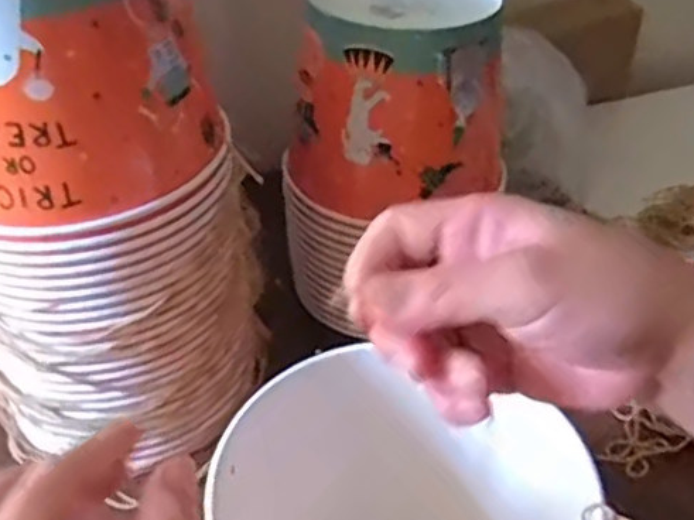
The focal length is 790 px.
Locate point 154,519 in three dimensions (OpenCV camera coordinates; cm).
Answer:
(-6.0, 8.0, 25.4)

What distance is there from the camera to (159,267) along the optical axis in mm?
442

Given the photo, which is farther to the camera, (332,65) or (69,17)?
(332,65)

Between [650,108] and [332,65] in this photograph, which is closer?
[332,65]

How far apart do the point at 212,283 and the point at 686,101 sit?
0.661m

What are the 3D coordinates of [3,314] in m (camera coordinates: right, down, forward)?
(-0.188, 0.029, 0.444)

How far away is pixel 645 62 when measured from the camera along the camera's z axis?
1.120 m

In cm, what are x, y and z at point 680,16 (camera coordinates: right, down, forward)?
(45.1, -33.0, 102.6)

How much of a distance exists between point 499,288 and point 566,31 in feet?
2.452

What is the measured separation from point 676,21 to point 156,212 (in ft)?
2.883

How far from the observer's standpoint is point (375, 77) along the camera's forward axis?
480 mm

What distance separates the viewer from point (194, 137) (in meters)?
0.423

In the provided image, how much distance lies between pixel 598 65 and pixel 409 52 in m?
0.544

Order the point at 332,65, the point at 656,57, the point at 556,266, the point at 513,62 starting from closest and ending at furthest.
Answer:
the point at 556,266 → the point at 332,65 → the point at 513,62 → the point at 656,57

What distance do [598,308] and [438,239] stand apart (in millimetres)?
62

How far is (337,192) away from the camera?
1.768ft

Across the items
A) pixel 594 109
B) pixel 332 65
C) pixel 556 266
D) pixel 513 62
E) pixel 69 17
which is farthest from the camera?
pixel 594 109

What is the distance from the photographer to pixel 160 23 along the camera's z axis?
386 mm

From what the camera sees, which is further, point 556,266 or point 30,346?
point 30,346

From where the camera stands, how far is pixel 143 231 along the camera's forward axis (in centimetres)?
42.2

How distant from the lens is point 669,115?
86.9 centimetres

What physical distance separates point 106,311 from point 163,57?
5.65 inches

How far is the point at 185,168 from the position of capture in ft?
1.380
